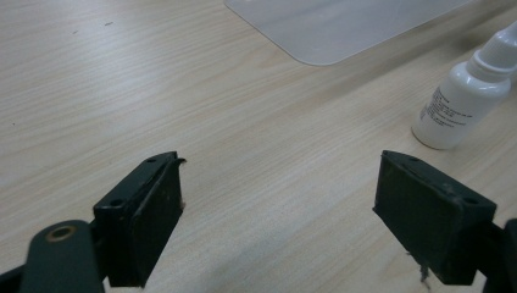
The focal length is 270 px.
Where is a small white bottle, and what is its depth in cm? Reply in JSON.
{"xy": [472, 89], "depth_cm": 14.6}
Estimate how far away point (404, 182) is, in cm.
8.3
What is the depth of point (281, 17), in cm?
29.1
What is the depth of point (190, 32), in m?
0.27
